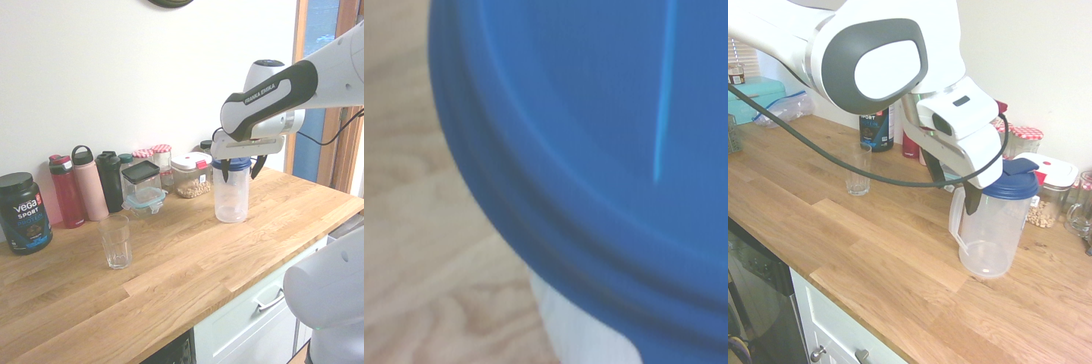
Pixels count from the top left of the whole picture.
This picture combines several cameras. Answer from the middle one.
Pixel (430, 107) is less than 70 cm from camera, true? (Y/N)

Y

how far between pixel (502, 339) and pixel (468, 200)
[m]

It's about 0.06 m.

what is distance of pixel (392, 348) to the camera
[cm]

It's about 35 cm away.

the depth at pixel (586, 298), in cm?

17 cm.

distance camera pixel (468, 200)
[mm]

About 377 mm from the camera.

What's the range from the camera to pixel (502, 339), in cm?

Maybe 35 cm.

